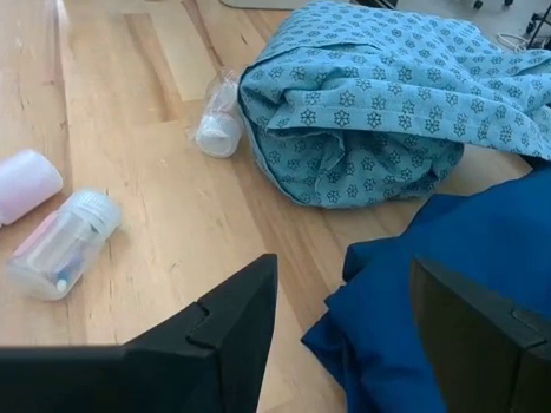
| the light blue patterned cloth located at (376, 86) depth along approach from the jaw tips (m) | 0.13 |
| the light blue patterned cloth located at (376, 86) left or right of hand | right |
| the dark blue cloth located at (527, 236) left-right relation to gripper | right |
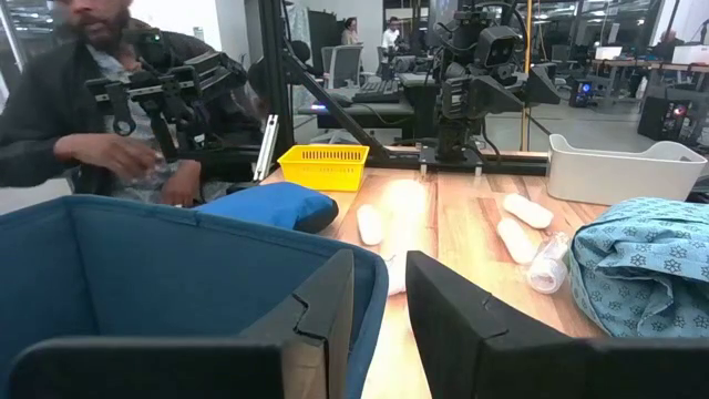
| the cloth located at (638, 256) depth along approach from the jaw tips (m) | 0.14 |
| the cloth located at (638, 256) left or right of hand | right |
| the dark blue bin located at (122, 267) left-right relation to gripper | left |
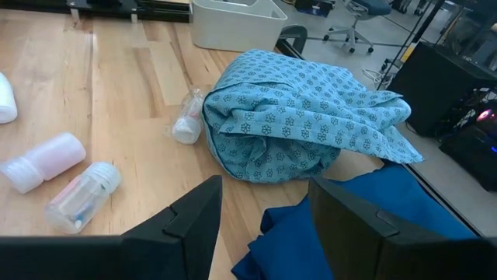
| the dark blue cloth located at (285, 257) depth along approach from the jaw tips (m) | 0.06 |
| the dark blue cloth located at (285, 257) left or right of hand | right |
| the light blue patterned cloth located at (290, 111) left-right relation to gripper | right |
